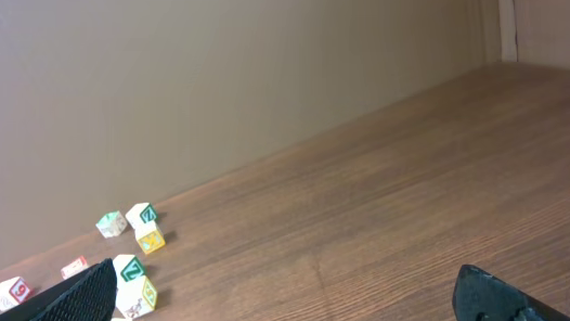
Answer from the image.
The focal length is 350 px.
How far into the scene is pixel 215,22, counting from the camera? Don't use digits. Fifty-four centimetres
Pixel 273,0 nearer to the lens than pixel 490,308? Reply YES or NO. NO
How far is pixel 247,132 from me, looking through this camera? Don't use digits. Sixty-two centimetres
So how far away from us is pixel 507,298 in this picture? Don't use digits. Seven centimetres
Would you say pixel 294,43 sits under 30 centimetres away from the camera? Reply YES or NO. NO
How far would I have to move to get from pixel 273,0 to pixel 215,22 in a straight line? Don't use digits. Ten centimetres
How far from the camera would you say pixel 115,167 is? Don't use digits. Sixty centimetres
